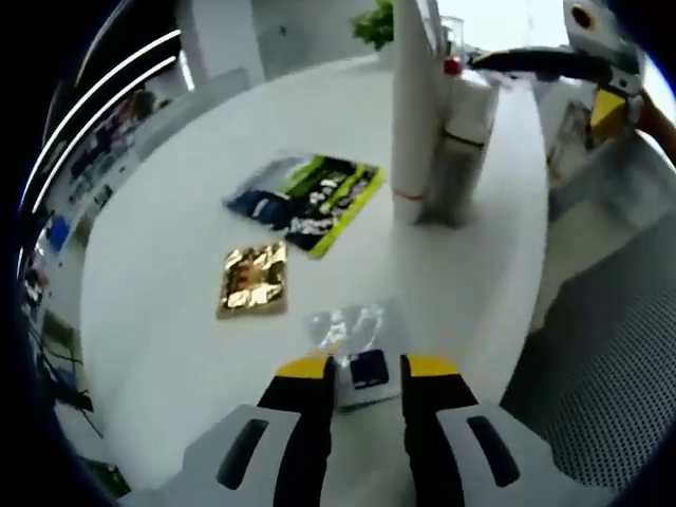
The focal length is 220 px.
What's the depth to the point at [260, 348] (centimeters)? 13.6 centimeters
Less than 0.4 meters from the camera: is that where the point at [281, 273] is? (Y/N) Y
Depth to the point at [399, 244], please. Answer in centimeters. 17.3 centimeters
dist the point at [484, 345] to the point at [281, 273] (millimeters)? 156 millimeters
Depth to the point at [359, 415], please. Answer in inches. 4.3 inches
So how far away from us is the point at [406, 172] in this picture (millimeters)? 138 millimeters
